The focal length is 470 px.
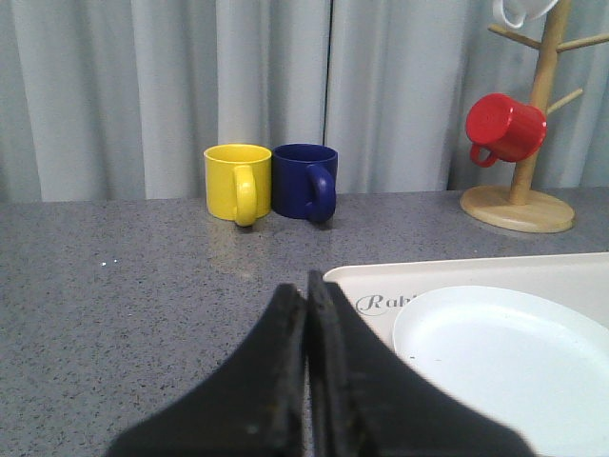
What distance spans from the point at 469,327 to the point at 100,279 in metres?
0.355

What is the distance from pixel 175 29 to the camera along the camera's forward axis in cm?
60.7

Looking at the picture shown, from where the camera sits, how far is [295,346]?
3.60 inches

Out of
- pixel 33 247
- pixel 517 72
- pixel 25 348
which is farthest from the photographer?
pixel 517 72

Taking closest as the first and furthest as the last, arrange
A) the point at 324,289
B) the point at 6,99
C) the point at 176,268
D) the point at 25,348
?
the point at 324,289, the point at 25,348, the point at 176,268, the point at 6,99

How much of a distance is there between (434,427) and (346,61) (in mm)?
622

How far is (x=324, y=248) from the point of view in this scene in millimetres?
546

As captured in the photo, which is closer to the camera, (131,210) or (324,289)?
(324,289)

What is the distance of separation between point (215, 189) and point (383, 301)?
0.272 metres

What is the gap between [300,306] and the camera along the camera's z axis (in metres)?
0.108

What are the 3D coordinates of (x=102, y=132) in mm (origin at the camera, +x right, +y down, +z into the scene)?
(-285, -104, 658)

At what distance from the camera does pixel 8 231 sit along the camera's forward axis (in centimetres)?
56.3

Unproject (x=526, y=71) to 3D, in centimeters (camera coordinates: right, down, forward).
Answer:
(32.4, -19.8, 68.9)

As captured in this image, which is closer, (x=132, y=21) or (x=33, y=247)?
(x=33, y=247)

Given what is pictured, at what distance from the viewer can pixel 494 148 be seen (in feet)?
1.885

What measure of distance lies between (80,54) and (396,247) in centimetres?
47.1

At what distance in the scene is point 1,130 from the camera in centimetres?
63.5

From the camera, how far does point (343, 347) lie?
0.084 m

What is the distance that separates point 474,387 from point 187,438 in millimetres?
336

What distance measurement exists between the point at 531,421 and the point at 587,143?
587 mm

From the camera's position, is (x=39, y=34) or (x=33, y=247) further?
(x=39, y=34)

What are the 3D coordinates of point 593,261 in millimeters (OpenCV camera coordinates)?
(322, 60, 526)

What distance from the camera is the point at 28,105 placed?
23.64 inches
